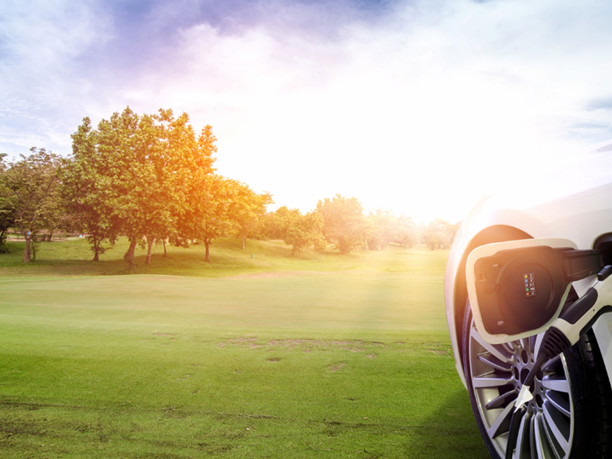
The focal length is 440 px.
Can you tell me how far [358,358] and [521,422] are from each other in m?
3.03

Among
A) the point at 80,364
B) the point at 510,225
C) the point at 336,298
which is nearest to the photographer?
the point at 510,225

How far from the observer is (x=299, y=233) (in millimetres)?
63012

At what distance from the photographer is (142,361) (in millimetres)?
5073

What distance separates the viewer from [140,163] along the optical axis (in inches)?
1202

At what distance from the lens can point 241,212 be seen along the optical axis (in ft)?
170

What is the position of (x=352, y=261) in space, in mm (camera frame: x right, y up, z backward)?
(6972, -4765, -65746)

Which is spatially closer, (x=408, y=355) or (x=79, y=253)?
(x=408, y=355)

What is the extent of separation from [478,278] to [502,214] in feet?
2.32

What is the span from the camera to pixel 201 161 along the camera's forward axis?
34.6 metres

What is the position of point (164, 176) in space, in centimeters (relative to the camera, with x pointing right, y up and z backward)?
(-975, 364, -3047)

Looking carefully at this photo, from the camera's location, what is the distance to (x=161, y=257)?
48502mm

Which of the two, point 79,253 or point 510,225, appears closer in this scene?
point 510,225

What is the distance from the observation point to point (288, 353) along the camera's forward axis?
5.48 m

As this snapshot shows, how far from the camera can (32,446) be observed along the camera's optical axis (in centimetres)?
289

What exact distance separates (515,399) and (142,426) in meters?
2.52

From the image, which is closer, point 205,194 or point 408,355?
point 408,355

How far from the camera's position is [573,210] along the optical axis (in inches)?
76.4

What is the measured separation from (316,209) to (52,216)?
132 feet

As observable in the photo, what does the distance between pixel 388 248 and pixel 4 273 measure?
59397 mm

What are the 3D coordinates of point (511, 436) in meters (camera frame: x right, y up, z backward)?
(1.08, -1.08, -2.30)

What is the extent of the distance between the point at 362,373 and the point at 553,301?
119 inches

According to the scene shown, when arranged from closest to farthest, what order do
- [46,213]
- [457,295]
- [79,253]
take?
[457,295] → [46,213] → [79,253]
